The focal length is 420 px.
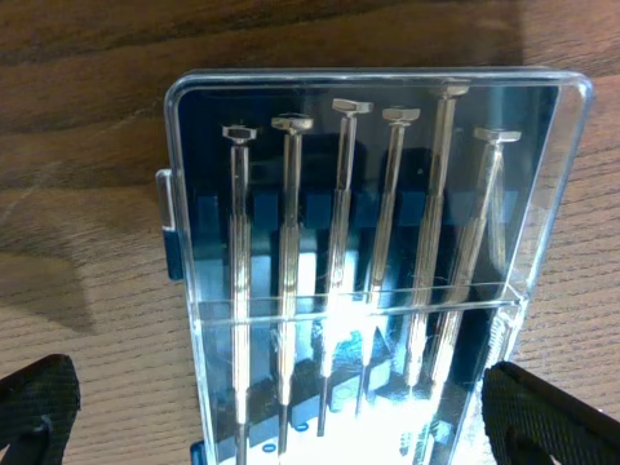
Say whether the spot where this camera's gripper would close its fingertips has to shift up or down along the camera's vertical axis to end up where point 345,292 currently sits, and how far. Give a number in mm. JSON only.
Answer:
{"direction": "up", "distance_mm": 20}

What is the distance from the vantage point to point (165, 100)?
8.1 centimetres

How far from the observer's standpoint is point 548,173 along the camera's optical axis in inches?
3.77

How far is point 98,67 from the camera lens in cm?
7.8

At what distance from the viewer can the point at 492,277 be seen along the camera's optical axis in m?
0.10

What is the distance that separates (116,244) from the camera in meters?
0.09

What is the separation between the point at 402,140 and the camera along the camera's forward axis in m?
0.09

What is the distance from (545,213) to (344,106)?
2.14 inches

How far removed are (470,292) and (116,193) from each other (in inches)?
3.37

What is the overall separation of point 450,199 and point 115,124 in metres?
0.07

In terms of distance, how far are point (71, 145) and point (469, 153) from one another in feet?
0.27

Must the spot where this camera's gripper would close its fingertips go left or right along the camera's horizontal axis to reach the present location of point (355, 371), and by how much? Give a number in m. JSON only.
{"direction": "right", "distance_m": 0.019}

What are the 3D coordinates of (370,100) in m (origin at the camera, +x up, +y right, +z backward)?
(0.026, 0.012, -0.083)

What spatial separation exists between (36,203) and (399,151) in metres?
0.08

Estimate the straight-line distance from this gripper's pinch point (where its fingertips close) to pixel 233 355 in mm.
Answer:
15

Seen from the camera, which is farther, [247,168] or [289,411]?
[289,411]

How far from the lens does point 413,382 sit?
0.11 metres

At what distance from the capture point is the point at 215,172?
0.281ft

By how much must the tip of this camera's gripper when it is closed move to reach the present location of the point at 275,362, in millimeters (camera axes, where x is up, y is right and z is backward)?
(1, -1, -11)

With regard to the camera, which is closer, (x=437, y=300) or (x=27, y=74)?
(x=27, y=74)

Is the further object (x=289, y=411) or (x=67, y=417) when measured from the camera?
(x=289, y=411)

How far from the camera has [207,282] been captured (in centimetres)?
9.5

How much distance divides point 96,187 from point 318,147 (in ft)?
0.16

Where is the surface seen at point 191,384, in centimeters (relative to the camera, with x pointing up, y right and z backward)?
(-4.2, -3.3, -11.5)

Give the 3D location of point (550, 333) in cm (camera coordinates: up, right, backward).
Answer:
(-2.7, 6.5, -11.7)
